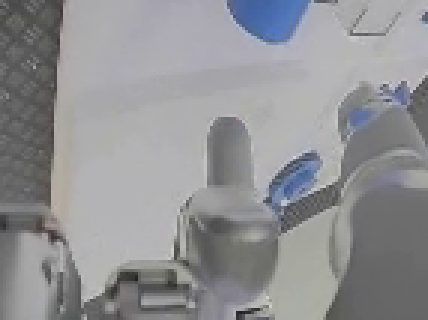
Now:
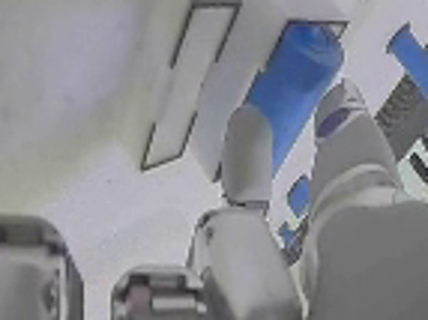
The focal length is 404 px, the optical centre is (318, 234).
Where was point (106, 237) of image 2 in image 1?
[259, 58]
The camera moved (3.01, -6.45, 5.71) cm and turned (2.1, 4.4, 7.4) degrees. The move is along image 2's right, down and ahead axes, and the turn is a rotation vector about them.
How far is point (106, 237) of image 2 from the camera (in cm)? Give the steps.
In image 1: (259, 58)
Lens distortion: too large to triangulate
Depth by eye: about 15.3 cm
